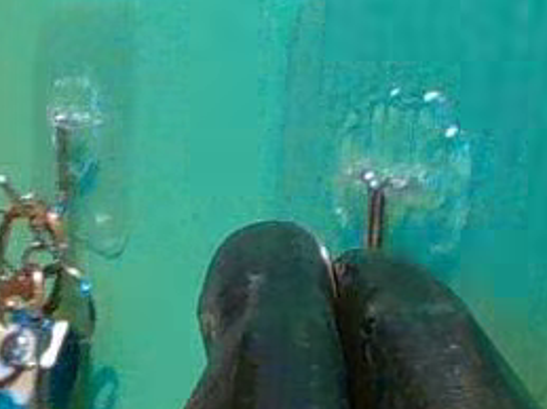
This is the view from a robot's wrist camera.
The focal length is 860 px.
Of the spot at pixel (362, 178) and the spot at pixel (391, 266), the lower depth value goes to the spot at pixel (391, 266).
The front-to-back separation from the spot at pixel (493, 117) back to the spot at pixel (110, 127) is 3.2 in.
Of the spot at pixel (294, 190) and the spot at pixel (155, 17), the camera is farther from the spot at pixel (155, 17).
